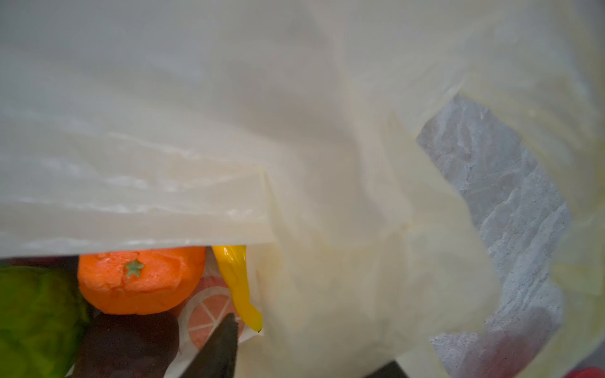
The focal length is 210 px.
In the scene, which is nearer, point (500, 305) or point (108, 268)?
point (108, 268)

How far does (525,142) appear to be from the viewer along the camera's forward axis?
0.829 feet

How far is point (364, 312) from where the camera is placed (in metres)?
0.155

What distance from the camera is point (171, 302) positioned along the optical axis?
0.130 metres

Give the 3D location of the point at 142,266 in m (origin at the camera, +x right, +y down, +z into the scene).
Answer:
(-0.086, 0.034, 0.123)

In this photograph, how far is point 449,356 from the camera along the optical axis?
0.236m

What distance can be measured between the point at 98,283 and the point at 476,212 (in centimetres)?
34.0

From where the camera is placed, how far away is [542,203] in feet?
0.860

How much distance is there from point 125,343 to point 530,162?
1.378 feet

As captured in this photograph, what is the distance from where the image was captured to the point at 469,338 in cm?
24.2

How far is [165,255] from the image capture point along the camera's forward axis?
125mm

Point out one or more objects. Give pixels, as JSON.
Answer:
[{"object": "banana", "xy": [237, 281]}]

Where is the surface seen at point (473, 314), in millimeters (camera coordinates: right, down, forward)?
(209, 118, 242)

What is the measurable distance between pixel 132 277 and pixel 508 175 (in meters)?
0.374

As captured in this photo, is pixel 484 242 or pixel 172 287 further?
pixel 484 242

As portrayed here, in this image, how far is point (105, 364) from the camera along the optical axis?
4.45 inches

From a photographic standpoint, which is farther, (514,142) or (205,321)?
(514,142)
